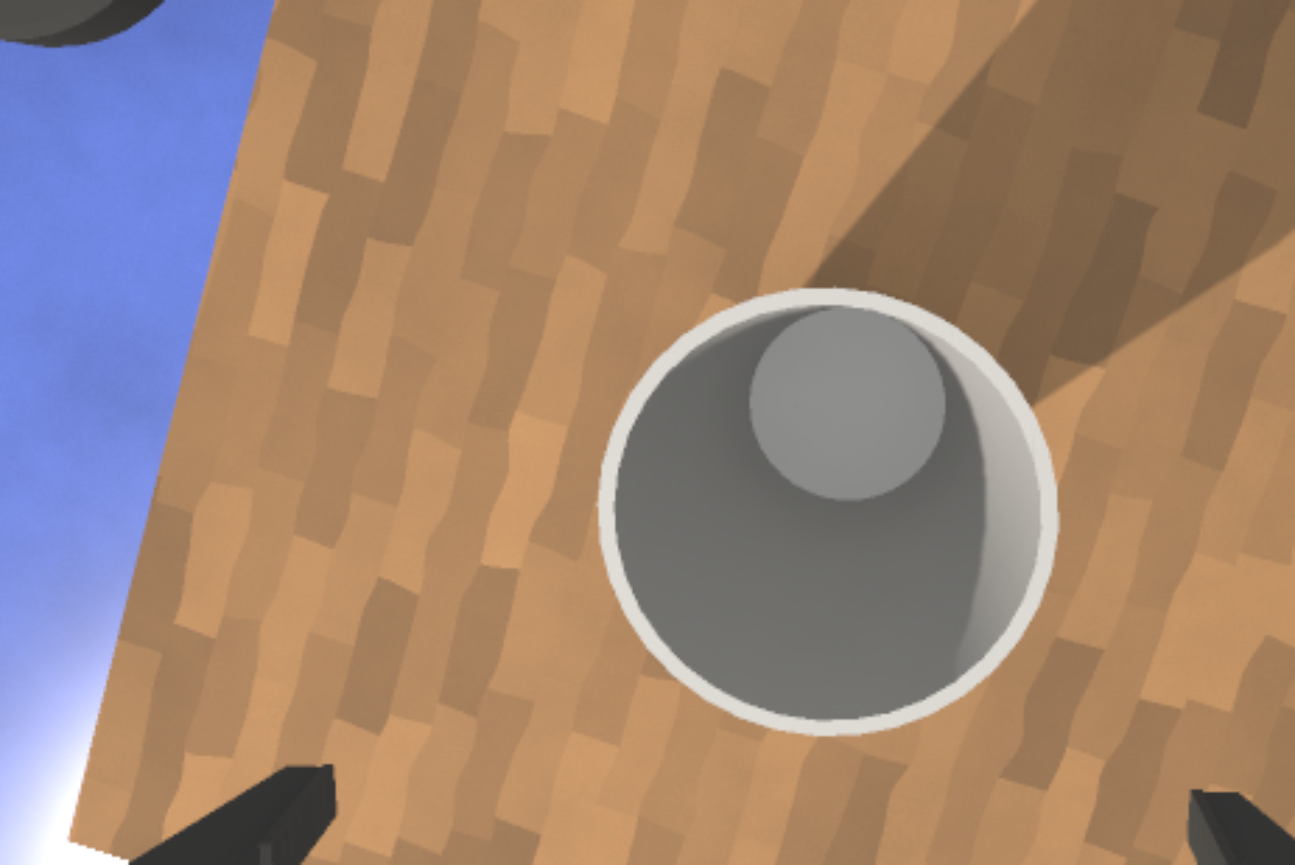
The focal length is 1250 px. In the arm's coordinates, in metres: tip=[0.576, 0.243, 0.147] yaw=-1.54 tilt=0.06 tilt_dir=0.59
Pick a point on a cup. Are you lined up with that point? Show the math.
Cup: at (829, 510)
Spot straight below the gripper: (832, 451)
Error right in the image: about 0.001 m
Error up in the image: about -0.014 m
Image right, in the arm's axes = (cos(yaw), sin(yaw)) = (cos(-1.54), sin(-1.54)) = (0.031, -1.000)
Image up, in the arm's axes = (-sin(yaw), cos(yaw)) = (1.000, 0.031)
Move = error right * image right + error up * image up = 0.001 * (0.031, -1.000) + (-0.014) * (1.000, 0.031) = (-0.014, -0.001) m
Goal = tip + move = (0.576, 0.243) + (-0.014, -0.001) = (0.562, 0.242) m
Distance to move = sqrt((-0.014)^2 + (-0.001)^2) = 0.014 m
Lined up (within 0.02 m)? 0.014 < 0.02, so yes
